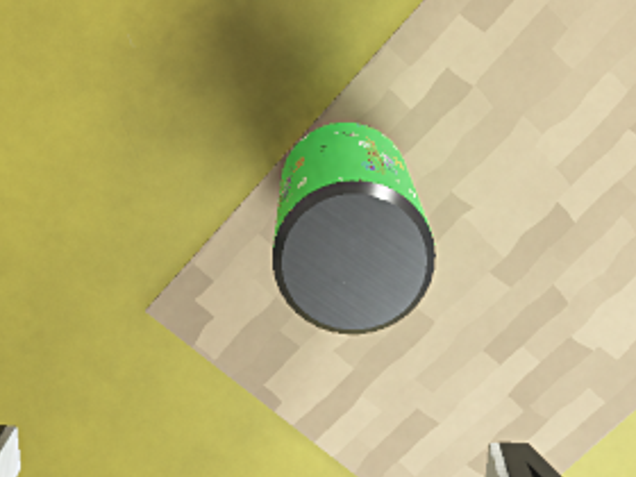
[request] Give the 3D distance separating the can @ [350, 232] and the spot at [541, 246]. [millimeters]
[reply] Around 169mm
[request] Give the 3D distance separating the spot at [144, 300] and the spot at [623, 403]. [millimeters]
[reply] Around 277mm
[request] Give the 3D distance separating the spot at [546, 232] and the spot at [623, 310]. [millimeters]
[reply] Around 64mm
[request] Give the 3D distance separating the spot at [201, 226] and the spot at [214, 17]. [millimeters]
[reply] Around 109mm
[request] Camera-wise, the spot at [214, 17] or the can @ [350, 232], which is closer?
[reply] The can @ [350, 232]
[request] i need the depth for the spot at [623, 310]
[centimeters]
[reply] Around 51.1cm
